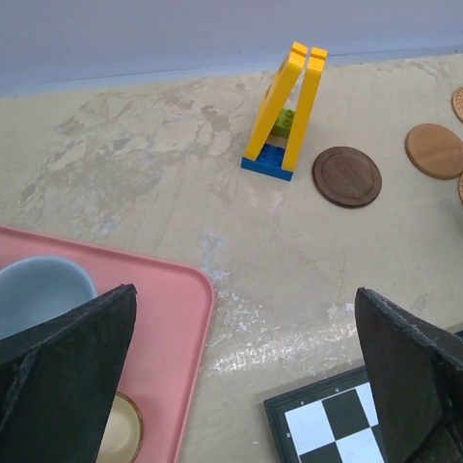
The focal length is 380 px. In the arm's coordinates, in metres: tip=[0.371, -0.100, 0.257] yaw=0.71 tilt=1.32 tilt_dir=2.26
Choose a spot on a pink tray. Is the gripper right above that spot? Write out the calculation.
Pink tray: at (175, 293)
Where the gripper would land: (226, 374)
Gap right in the picture ≈ -0.057 m
Gap up in the picture ≈ 0.077 m
Picture right, in the arm's axes = (cos(yaw), sin(yaw)) = (cos(0.71), sin(0.71)) = (0.758, 0.652)
Picture up, in the arm's axes = (-sin(yaw), cos(yaw)) = (-0.652, 0.758)
Move = gap right × picture right + gap up × picture up = -0.057 × (0.758, 0.652) + 0.077 × (-0.652, 0.758) = (-0.093, 0.021) m
Target = tip + move = (0.371, -0.100) + (-0.093, 0.021) = (0.278, -0.079) m
Length of the move = √((-0.093)² + 0.021²) = 0.095 m
Lined up (within 0.02 m)? 0.095 ≥ 0.02, so no
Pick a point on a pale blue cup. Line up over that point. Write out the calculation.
Pale blue cup: at (35, 289)
Where the gripper would land: (226, 374)
Gap right in the picture ≈ -0.161 m
Gap up in the picture ≈ 0.054 m
Picture right, in the arm's axes = (cos(yaw), sin(yaw)) = (cos(0.71), sin(0.71)) = (0.758, 0.652)
Picture up, in the arm's axes = (-sin(yaw), cos(yaw)) = (-0.652, 0.758)
Move = gap right × picture right + gap up × picture up = -0.161 × (0.758, 0.652) + 0.054 × (-0.652, 0.758) = (-0.157, -0.064) m
Target = tip + move = (0.371, -0.100) + (-0.157, -0.064) = (0.214, -0.164) m
Length of the move = √((-0.157)² + (-0.064)²) = 0.170 m
Lined up to begin with (within 0.02 m)? 0.170 ≥ 0.02, so no
